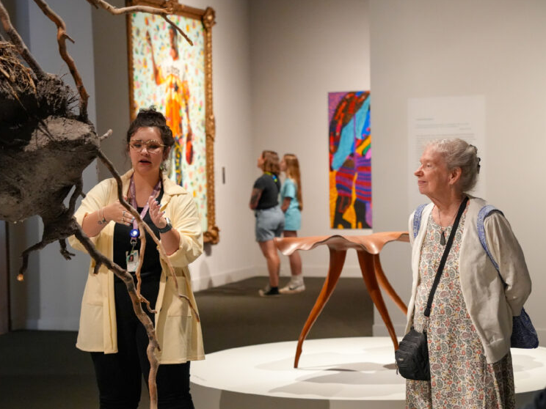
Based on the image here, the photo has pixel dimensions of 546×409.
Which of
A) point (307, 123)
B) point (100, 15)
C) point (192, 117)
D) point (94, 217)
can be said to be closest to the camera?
point (94, 217)

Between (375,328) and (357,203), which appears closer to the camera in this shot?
(375,328)

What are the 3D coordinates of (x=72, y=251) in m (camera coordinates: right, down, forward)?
(-1.78, 0.41, 7.02)

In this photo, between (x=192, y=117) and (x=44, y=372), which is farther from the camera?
(x=192, y=117)

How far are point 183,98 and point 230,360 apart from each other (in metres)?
5.01

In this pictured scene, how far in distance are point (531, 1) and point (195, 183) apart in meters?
4.82

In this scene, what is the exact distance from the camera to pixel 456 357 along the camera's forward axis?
2978mm

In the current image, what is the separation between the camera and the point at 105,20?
23.7 ft

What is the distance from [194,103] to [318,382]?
5.95 m

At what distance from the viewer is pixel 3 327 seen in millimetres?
7207

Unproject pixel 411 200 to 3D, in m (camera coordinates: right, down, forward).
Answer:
(1.06, -0.03, 6.06)

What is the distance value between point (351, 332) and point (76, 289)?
8.10 feet

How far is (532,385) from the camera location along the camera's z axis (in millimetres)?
3809

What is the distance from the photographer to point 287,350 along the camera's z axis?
16.7 ft

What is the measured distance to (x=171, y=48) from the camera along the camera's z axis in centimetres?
887

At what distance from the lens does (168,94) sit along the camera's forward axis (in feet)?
28.7

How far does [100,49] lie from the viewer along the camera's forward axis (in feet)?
23.5

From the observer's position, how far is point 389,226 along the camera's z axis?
20.1 ft

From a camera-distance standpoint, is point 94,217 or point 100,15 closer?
point 94,217

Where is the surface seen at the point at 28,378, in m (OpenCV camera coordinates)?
(-1.64, 1.17, 5.33)

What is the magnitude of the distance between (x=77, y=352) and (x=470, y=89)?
361 cm

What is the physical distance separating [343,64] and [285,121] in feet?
3.73

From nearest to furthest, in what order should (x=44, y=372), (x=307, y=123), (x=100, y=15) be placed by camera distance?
(x=44, y=372), (x=100, y=15), (x=307, y=123)
